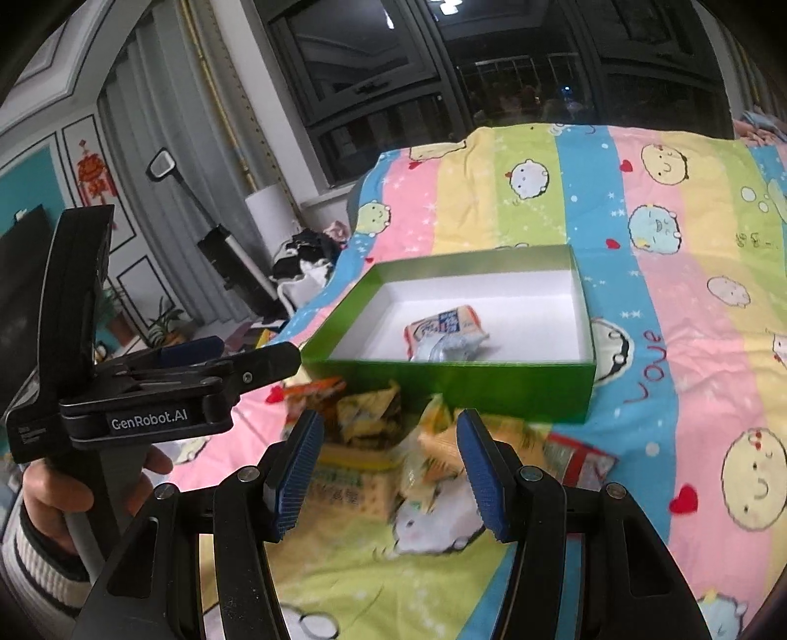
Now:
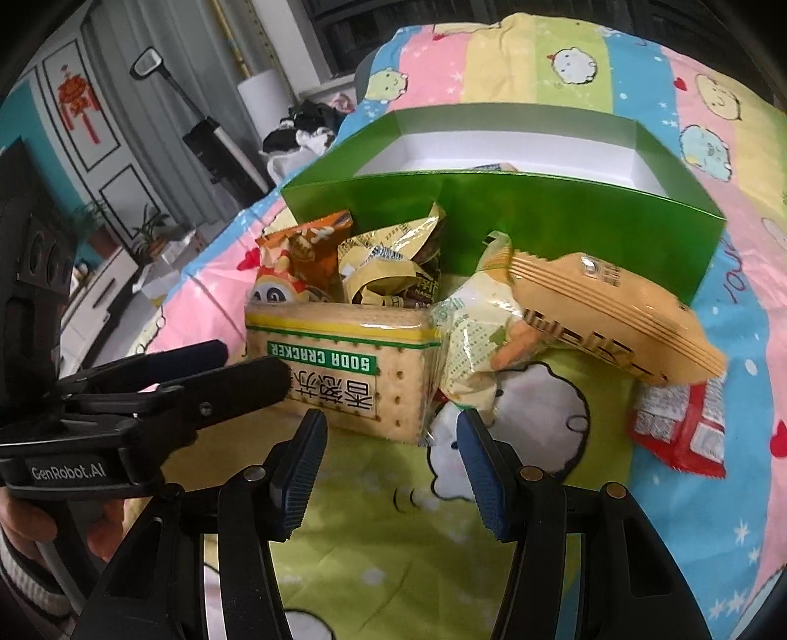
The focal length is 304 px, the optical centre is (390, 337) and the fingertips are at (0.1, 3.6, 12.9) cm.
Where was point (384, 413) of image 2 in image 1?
[367, 507]
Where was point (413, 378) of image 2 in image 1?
[382, 489]
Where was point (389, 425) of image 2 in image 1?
[370, 513]
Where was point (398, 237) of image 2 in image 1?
[373, 402]
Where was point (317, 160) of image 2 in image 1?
[320, 316]
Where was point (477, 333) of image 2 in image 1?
[419, 461]
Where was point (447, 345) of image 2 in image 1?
[401, 469]
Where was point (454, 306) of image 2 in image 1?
[404, 448]
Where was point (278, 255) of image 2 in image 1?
[299, 408]
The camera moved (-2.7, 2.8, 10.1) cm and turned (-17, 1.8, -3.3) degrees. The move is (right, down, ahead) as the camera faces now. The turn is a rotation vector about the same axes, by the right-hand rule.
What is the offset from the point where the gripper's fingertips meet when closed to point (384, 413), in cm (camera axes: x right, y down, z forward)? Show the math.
Match in image 1: (367, 507)
Lens distortion: too large to triangulate
Depth ≈ 12.9 cm
Right of the camera = (x - centre x) × depth / focal length = (384 - 390) × 12.9 / 304 = -0.3 cm
Down from the camera = (y - centre y) × depth / focal length = (413 - 337) × 12.9 / 304 = 3.2 cm
Offset = (right, down, depth) - fingertips = (-0.3, 3.2, 12.9) - (0.1, 3.6, 12.9) = (-0.4, -0.4, 0.0) cm
Between the fingers? yes
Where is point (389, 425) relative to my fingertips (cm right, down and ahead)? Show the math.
Match in image 1: (370, 513)
Lens distortion: too large to triangulate
Depth ≈ 13.0 cm
Right of the camera = (x - centre x) × depth / focal length = (389 - 390) × 13.0 / 304 = 0.0 cm
Down from the camera = (y - centre y) × depth / focal length = (425 - 337) × 13.0 / 304 = 3.8 cm
Offset = (right, down, depth) - fingertips = (0.0, 3.8, 13.0) - (0.1, 3.6, 12.9) = (-0.1, 0.2, 0.1) cm
Between the fingers? yes
